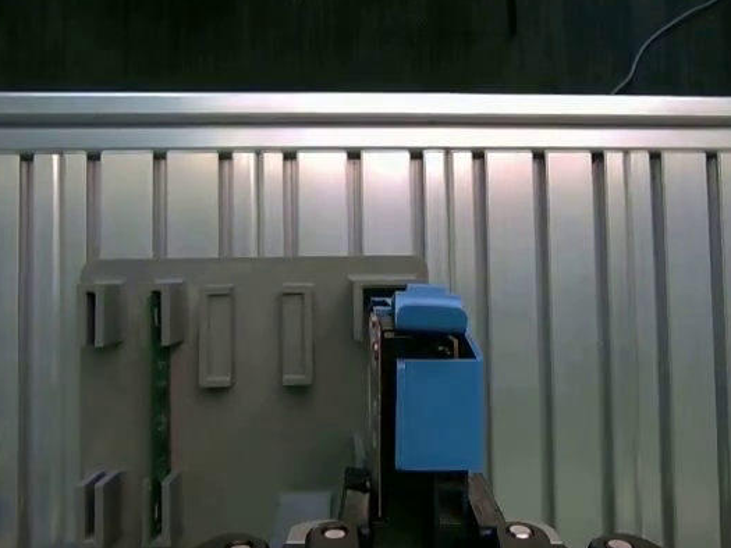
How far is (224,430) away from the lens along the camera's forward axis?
0.33 m

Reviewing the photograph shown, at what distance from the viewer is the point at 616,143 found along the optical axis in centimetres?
35.1

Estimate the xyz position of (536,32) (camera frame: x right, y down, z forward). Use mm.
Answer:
(380, -537, 1189)

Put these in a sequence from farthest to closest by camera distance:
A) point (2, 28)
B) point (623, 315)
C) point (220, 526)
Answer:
point (2, 28), point (623, 315), point (220, 526)

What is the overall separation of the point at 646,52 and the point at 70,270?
4.233ft

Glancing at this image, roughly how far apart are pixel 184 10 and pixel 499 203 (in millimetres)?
1076

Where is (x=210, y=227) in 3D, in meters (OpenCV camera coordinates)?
(-0.094, -0.029, 0.338)

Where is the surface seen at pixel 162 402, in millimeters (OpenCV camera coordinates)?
(-115, 73, 318)

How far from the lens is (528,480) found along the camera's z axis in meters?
0.35

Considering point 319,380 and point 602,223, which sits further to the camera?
point 602,223

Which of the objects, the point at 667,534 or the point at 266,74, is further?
the point at 266,74

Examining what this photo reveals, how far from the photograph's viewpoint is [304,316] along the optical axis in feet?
1.07

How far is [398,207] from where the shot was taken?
1.132 feet

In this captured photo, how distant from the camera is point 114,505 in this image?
12.54 inches

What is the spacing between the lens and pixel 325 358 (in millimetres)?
332

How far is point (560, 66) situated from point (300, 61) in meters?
0.57

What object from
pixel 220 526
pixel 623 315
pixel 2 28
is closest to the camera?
pixel 220 526

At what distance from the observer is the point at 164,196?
1.118 ft

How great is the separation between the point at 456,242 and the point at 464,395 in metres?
0.23

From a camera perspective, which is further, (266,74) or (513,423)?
(266,74)

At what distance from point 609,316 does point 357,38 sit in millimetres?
998

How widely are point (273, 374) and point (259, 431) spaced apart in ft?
0.11

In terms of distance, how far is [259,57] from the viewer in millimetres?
1167
